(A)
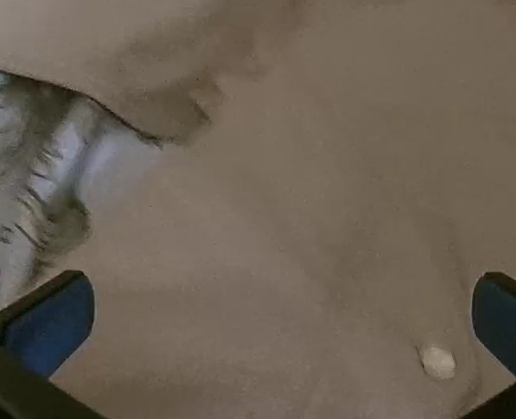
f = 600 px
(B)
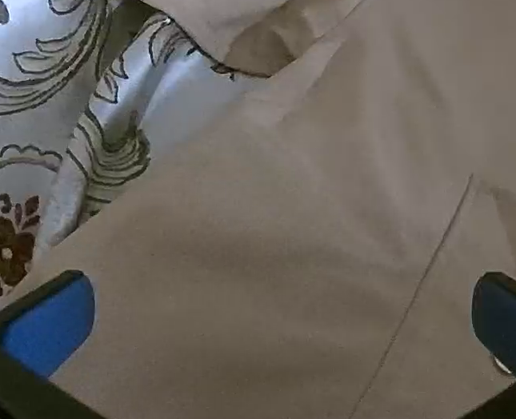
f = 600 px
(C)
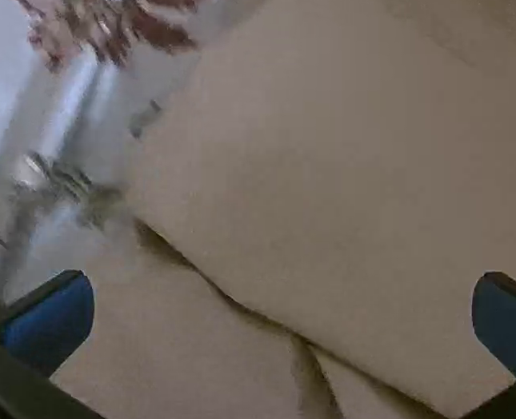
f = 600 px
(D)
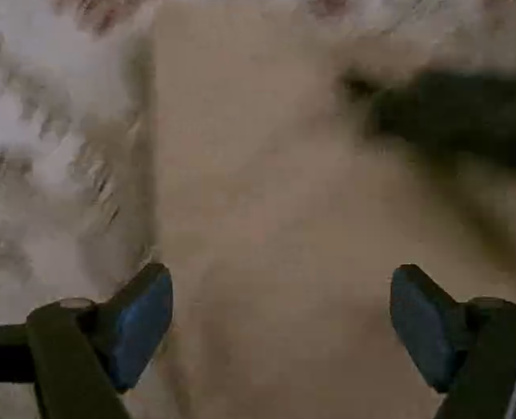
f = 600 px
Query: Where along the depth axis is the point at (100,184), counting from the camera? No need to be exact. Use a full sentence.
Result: The z-distance from the camera to the point at (100,184) is 241 millimeters.
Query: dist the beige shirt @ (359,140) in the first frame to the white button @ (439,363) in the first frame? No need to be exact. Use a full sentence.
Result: The segment joining the beige shirt @ (359,140) in the first frame and the white button @ (439,363) in the first frame has a length of 134 millimeters.
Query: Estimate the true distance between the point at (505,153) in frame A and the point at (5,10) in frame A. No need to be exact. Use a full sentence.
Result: As the crow flies, the point at (505,153) in frame A to the point at (5,10) in frame A is 306 millimeters.
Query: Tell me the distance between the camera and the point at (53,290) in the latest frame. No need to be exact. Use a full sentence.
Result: Seen from the camera, the point at (53,290) in the latest frame lies at a depth of 194 millimeters.
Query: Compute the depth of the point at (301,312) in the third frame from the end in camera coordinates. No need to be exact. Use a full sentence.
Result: The depth of the point at (301,312) in the third frame from the end is 210 millimeters.
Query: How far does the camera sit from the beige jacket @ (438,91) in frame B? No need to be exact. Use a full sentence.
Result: The beige jacket @ (438,91) in frame B sits 280 millimeters from the camera.
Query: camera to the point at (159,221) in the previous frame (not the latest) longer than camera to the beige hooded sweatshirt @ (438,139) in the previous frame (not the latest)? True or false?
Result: False.
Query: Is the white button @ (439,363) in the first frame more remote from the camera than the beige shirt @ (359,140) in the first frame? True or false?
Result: False.
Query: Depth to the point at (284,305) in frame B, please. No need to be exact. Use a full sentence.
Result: Seen from the camera, the point at (284,305) in frame B lies at a depth of 210 millimeters.
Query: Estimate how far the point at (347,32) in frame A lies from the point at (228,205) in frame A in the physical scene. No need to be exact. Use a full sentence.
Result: Measured point to point, the point at (228,205) in frame A and the point at (347,32) in frame A are 158 millimeters apart.
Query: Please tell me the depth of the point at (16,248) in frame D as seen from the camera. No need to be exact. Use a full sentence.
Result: The estimated depth of the point at (16,248) in frame D from the camera is 198 millimeters.
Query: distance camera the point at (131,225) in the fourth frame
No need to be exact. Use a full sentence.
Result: The camera is separated from the point at (131,225) in the fourth frame by 234 millimeters.
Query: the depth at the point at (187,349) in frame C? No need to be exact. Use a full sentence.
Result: The estimated depth of the point at (187,349) in frame C from the camera is 220 millimeters.
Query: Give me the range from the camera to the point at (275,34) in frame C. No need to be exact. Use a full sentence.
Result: The camera is separated from the point at (275,34) in frame C by 319 millimeters.
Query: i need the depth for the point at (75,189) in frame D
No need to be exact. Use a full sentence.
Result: Judging by eye, the point at (75,189) in frame D is 232 millimeters from the camera.
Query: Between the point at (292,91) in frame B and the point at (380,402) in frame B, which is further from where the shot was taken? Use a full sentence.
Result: Between the point at (380,402) in frame B and the point at (292,91) in frame B, the greater distance from the camera belongs to the point at (292,91) in frame B.
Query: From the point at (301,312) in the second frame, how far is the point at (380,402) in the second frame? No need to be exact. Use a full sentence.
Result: The estimated distance from the point at (380,402) in the second frame to the point at (301,312) in the second frame is 43 millimeters.
